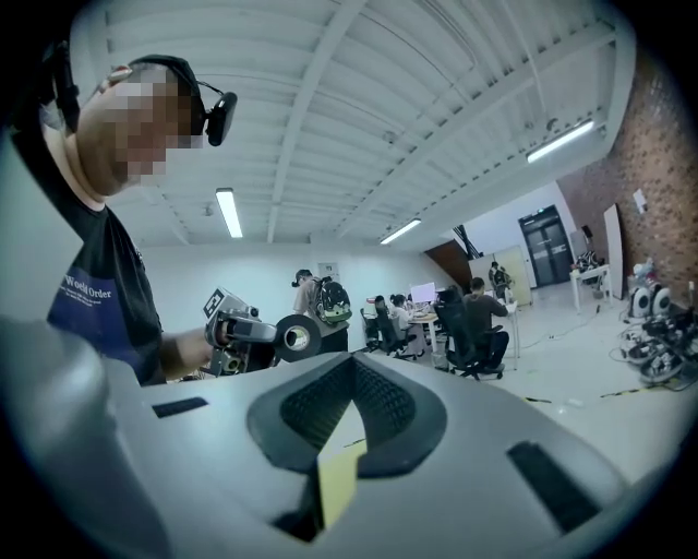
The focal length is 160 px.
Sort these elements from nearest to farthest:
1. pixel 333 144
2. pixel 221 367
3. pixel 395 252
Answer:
pixel 221 367
pixel 333 144
pixel 395 252

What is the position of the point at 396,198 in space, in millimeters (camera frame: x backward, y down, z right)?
(-2943, -1502, 874)

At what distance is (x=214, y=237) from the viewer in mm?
2830

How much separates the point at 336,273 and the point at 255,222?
202.8 centimetres

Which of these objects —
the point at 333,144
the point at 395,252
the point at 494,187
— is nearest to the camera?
the point at 333,144

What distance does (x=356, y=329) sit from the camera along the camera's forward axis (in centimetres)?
370.8

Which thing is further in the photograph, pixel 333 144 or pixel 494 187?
pixel 494 187

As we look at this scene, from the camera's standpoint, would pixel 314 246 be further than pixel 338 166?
Yes

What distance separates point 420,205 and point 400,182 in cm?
140.9

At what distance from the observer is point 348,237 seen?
4253 mm

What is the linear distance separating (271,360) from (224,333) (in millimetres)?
88

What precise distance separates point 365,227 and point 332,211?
116.5 cm

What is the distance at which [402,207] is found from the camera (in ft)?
10.869

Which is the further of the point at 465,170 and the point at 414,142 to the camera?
the point at 465,170

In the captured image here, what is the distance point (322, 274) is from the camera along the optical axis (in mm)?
3639

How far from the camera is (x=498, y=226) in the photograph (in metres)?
4.541

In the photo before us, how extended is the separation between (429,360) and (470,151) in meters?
3.330

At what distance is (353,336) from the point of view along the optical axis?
143.21 inches

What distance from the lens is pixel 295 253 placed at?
140.94 inches

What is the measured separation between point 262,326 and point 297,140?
2030 mm

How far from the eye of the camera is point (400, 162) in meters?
1.993

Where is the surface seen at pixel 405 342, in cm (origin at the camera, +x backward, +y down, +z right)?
(-241.9, 103.5, 85.0)

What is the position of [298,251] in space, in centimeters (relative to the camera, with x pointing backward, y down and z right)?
(-362.7, -55.9, -119.5)
